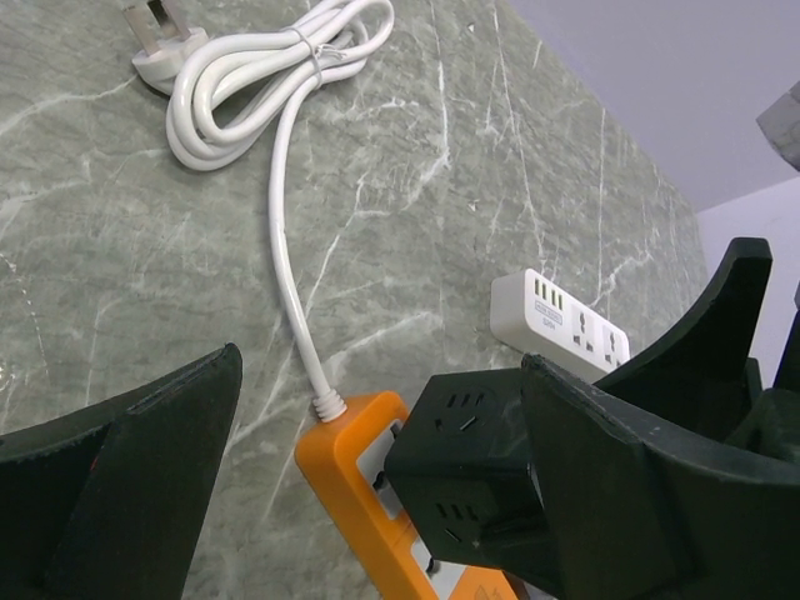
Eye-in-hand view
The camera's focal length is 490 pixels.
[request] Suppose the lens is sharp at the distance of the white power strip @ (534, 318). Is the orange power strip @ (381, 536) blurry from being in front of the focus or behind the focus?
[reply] in front of the focus
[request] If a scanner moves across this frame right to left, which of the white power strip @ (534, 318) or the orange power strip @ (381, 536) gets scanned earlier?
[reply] the white power strip
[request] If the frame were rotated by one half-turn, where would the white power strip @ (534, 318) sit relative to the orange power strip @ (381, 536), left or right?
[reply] left
